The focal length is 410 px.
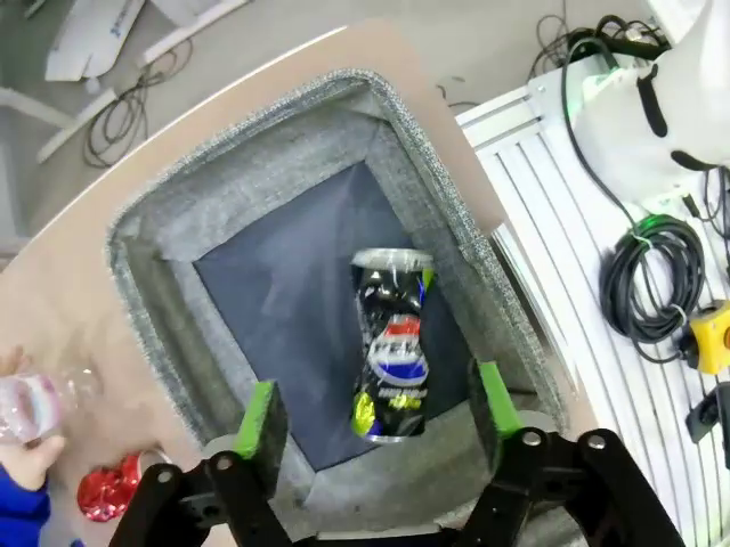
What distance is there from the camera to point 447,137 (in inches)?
12.33

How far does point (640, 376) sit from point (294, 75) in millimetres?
523

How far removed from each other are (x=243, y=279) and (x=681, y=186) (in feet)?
1.43

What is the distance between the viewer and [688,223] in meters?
0.40

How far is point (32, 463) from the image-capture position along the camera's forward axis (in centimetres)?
26.1

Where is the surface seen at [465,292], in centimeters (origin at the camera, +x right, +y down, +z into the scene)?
(7.5, 0.9, 30.1)

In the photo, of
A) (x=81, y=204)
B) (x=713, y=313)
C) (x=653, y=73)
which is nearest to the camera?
(x=653, y=73)

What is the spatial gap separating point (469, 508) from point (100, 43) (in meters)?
1.81

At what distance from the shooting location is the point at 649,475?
44.1 centimetres

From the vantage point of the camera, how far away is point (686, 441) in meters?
0.43

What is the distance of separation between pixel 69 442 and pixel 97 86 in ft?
4.95

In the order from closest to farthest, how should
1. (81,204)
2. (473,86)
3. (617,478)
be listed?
(617,478)
(81,204)
(473,86)

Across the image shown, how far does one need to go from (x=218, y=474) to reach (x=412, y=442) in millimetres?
244

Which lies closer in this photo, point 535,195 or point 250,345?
point 250,345

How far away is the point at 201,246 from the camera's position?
31.5 cm

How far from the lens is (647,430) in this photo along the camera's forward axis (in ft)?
1.44

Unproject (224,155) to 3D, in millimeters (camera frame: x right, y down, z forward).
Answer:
(-97, -86, 266)

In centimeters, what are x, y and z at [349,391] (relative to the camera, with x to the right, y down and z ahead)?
(-1.2, 8.8, 31.7)

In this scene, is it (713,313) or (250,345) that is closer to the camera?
(250,345)

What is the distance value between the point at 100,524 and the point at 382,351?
1.336 ft

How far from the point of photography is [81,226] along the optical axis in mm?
340

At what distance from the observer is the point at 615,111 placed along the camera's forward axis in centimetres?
33.7

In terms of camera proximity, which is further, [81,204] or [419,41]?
[419,41]
